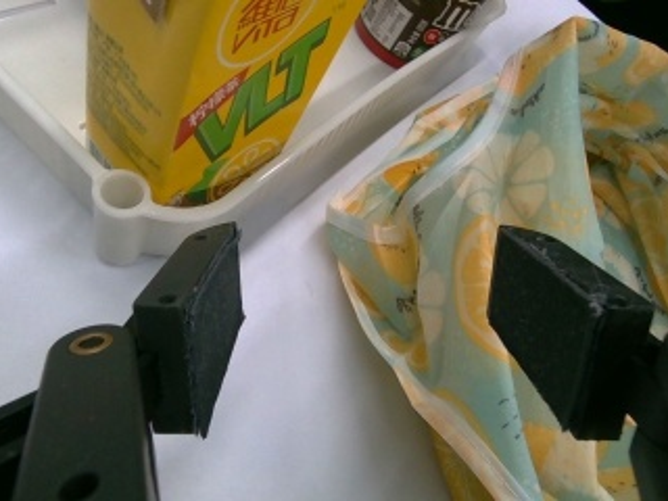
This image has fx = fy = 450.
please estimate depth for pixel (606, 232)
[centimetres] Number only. 30.8
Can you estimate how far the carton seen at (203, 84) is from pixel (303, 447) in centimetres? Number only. 12.6
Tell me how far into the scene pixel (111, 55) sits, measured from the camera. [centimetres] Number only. 11.6
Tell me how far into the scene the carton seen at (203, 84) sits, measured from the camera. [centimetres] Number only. 11.1
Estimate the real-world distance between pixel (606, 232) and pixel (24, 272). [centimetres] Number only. 32.9
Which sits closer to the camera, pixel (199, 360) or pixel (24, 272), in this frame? pixel (199, 360)
